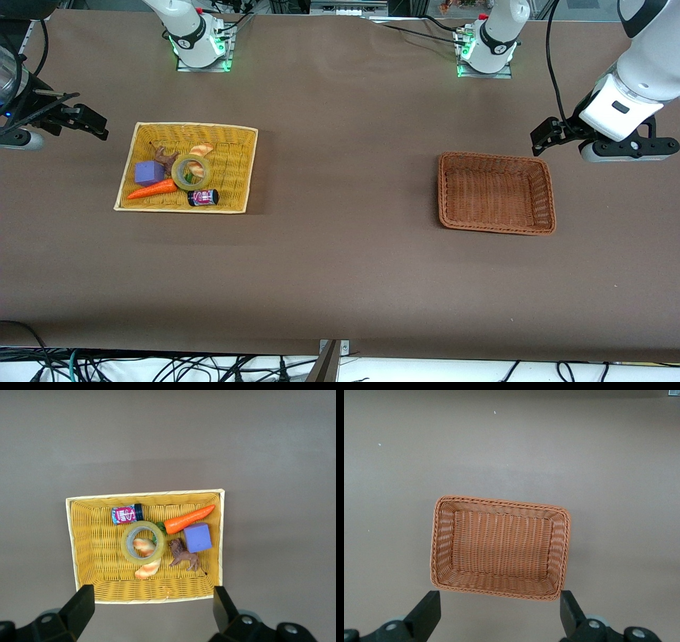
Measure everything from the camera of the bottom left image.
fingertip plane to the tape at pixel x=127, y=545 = 35 cm.
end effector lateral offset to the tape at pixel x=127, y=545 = 9 cm left.
